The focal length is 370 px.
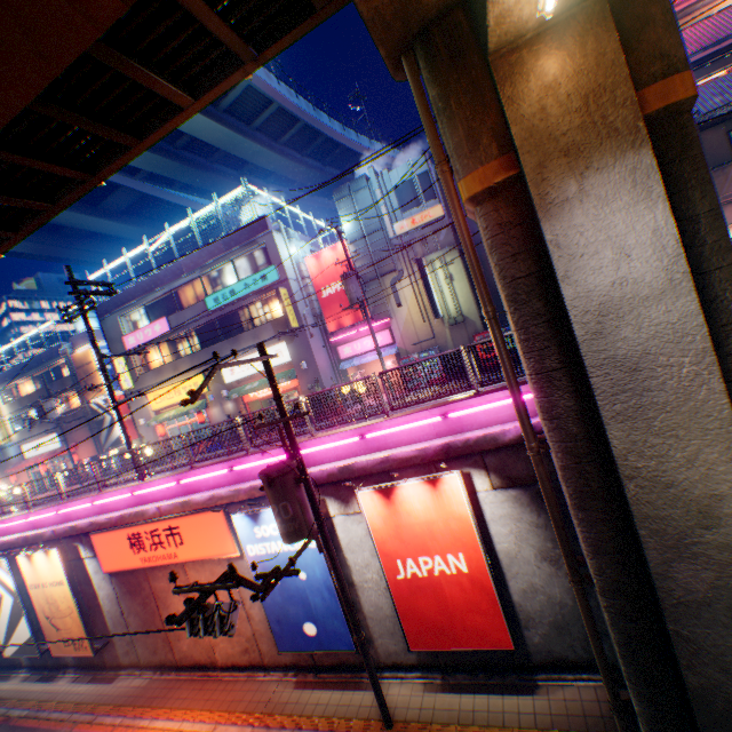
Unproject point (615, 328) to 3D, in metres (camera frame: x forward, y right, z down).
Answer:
(5.28, 3.60, -0.54)

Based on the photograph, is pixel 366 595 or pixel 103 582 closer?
pixel 366 595

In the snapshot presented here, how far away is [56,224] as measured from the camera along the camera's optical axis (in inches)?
1491

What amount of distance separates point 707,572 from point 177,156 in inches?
1527

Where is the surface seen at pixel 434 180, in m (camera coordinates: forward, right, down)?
(20.31, 3.78, -10.31)

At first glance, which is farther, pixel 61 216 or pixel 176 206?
pixel 176 206

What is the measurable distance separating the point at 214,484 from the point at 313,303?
44.7ft

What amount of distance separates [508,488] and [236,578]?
6256 millimetres

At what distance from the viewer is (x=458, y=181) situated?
6195 mm

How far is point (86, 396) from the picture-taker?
3328 centimetres

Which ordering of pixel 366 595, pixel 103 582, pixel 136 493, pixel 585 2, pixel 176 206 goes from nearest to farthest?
pixel 585 2, pixel 366 595, pixel 136 493, pixel 103 582, pixel 176 206

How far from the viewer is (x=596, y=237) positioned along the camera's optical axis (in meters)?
5.21

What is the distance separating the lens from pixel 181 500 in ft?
39.6

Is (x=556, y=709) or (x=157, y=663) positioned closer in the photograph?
(x=556, y=709)

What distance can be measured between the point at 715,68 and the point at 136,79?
23.0 meters

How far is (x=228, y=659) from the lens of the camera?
12.6m

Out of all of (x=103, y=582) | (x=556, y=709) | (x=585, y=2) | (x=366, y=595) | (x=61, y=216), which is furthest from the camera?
(x=61, y=216)

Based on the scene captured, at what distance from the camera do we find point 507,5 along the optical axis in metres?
4.52

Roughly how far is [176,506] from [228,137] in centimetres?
2926

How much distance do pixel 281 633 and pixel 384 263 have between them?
1778 centimetres

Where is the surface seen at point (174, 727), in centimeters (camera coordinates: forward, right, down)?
(1112, -582, 1100)

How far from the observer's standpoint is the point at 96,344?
14672mm

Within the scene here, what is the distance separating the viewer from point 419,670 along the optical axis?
10125 mm
